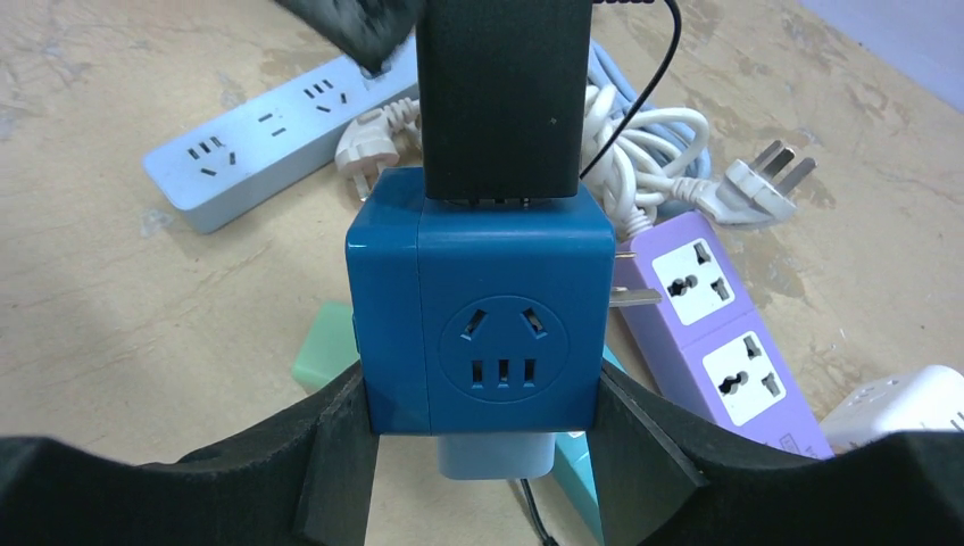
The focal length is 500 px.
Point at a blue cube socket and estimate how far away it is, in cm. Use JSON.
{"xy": [480, 281], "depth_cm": 10.4}
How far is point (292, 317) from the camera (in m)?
0.25
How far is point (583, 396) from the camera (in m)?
0.12
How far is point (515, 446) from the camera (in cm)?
14.1
